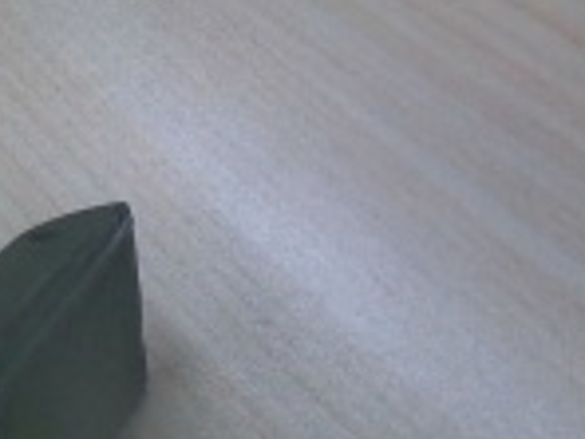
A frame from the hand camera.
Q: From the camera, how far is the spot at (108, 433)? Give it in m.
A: Its depth is about 0.097 m.
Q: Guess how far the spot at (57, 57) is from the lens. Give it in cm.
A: It's roughly 13.3 cm from the lens.
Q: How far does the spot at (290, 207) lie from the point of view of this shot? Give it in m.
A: The camera is 0.116 m from the spot at (290, 207).
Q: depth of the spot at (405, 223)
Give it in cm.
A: It's roughly 11.3 cm from the lens.
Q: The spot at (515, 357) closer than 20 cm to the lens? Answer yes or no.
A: Yes
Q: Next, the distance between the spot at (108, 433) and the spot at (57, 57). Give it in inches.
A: The distance is about 2.4 in.
